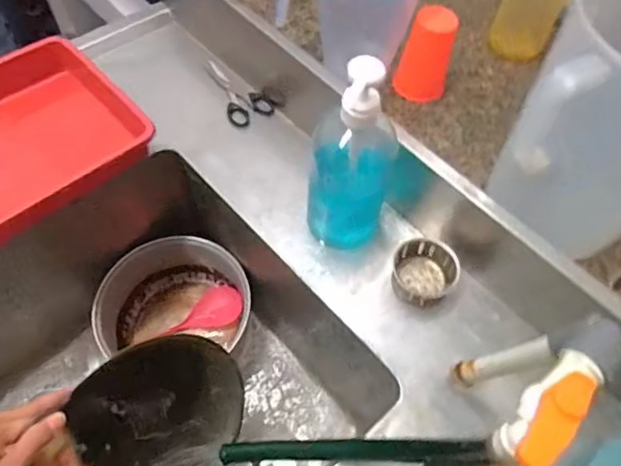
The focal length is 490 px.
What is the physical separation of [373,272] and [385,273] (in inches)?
0.57

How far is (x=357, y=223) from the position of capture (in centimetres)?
58.3

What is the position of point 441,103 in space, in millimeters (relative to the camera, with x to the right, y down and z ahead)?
(192, -190, 711)

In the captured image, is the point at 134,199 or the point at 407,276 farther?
the point at 134,199

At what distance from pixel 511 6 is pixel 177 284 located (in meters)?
0.707

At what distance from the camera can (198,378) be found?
0.657 meters

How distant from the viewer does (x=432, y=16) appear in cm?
63.6

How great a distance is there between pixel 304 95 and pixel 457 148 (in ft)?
0.894

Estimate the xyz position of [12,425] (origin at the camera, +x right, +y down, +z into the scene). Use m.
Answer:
(-0.254, 0.164, 0.413)

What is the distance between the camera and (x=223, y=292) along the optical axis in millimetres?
863

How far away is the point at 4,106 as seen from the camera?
69.4cm

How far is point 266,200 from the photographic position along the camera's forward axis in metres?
0.651

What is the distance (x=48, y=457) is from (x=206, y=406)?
23.2cm

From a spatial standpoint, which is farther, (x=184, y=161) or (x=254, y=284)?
(x=254, y=284)

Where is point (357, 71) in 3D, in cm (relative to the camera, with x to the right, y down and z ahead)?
(4.0, -13.7, 41.1)

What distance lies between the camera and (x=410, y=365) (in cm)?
53.8

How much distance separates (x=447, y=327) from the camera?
559mm

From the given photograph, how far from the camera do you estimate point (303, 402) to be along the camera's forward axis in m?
0.800

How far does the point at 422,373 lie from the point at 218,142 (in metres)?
0.410

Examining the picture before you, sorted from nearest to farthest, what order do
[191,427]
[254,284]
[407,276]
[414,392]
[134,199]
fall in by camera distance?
[414,392]
[407,276]
[191,427]
[134,199]
[254,284]

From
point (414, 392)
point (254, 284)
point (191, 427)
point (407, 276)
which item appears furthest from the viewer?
point (254, 284)

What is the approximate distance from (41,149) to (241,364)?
1.488 ft
